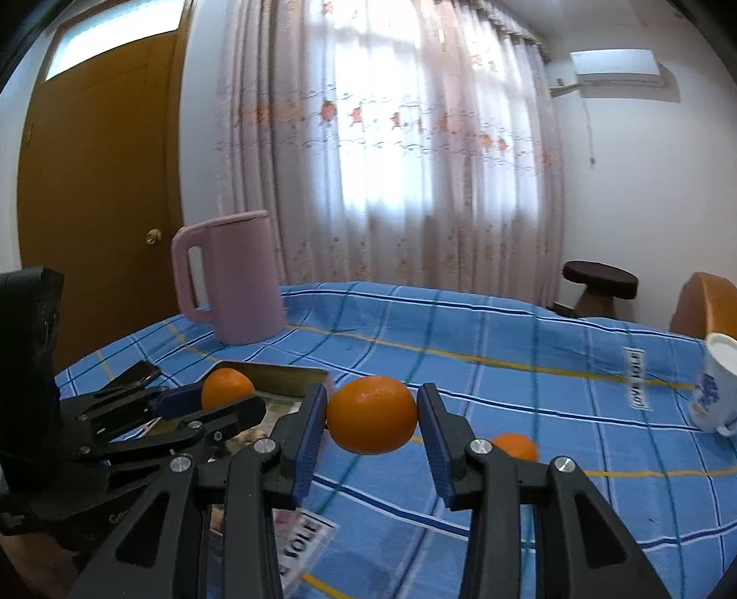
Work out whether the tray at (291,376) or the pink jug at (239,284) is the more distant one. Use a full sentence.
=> Seen from the camera, of the tray at (291,376) and the pink jug at (239,284) the further one is the pink jug.
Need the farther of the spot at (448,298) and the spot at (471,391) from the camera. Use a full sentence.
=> Of the spot at (448,298) and the spot at (471,391), the one sitting further away is the spot at (448,298).
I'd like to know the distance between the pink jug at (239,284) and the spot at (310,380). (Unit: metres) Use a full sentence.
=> As the crow flies, the pink jug at (239,284) to the spot at (310,380) is 0.231 meters.
